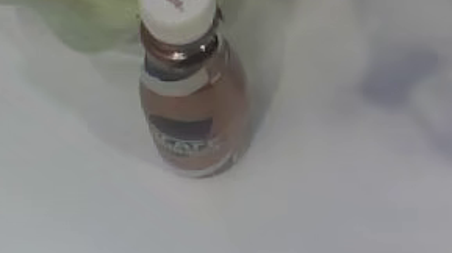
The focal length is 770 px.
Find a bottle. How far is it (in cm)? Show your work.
Location: (193, 85)
Opposite edges: (143, 72), (239, 63)
Apparent size = √((239 − 143)² + (72 − 63)²) = 96 px
True size ≈ 4.9 cm
Depth = focal length × true size / apparent size = 770 × 4.9 / 96 = 39.3 cm
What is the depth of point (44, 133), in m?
0.483
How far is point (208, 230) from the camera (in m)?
0.457
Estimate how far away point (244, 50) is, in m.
0.485
